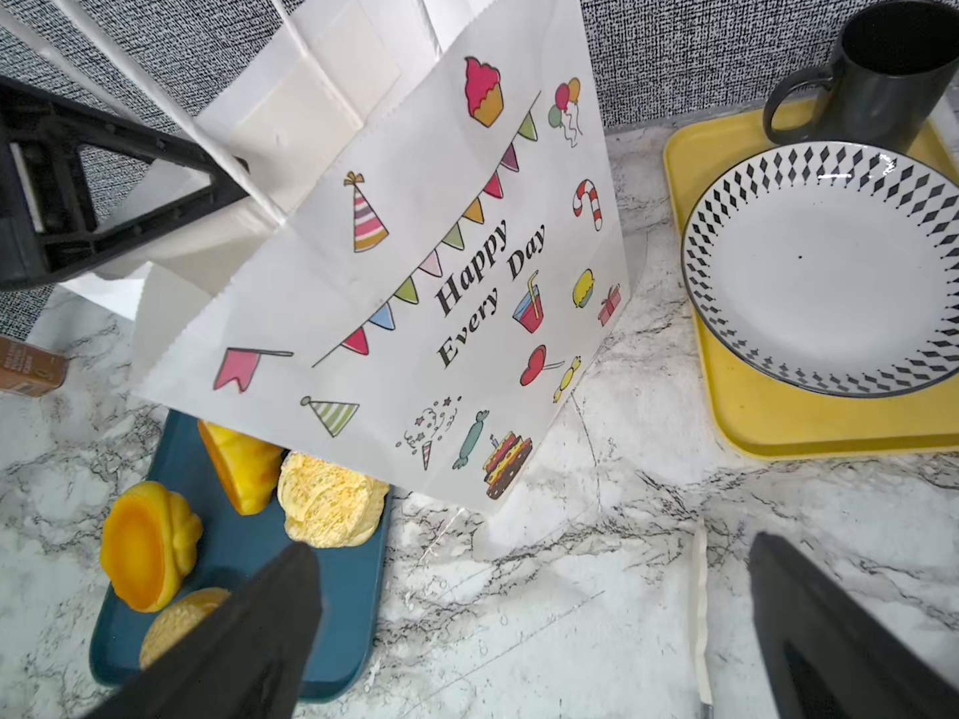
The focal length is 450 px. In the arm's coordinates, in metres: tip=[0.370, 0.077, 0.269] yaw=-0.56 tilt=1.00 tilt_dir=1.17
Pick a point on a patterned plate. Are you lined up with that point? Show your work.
Patterned plate: pixel (842, 262)
Where the gripper would land if lowered straight down: (623, 586)
Offset right in the image ≈ 0.195 m
Offset up in the image ≈ 0.213 m
Image right, in the arm's axes = (cos(yaw), sin(yaw)) = (cos(-0.56), sin(-0.56)) = (0.847, -0.531)
Image up, in the arm's axes = (-sin(yaw), cos(yaw)) = (0.531, 0.847)
Move = offset right × image right + offset up × image up = 0.195 × (0.847, -0.531) + 0.213 × (0.531, 0.847) = (0.278, 0.077) m
Target = tip + move = (0.370, 0.077) + (0.278, 0.077) = (0.648, 0.154) m
Length of the move = √(0.278² + 0.077²) = 0.288 m
Lined up (within 0.02 m)? 0.288 ≥ 0.02, so no
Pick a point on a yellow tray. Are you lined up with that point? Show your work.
Yellow tray: pixel (877, 428)
Where the gripper would land if lowered straight down: (623, 586)
Offset right in the image ≈ 0.184 m
Offset up in the image ≈ 0.091 m
Image right, in the arm's axes = (cos(yaw), sin(yaw)) = (cos(-0.56), sin(-0.56)) = (0.847, -0.531)
Image up, in the arm's axes = (-sin(yaw), cos(yaw)) = (0.531, 0.847)
Move = offset right × image right + offset up × image up = 0.184 × (0.847, -0.531) + 0.091 × (0.531, 0.847) = (0.204, -0.021) m
Target = tip + move = (0.370, 0.077) + (0.204, -0.021) = (0.574, 0.056) m
Length of the move = √(0.204² + (-0.021)²) = 0.205 m
Lined up (within 0.02 m)? 0.205 ≥ 0.02, so no
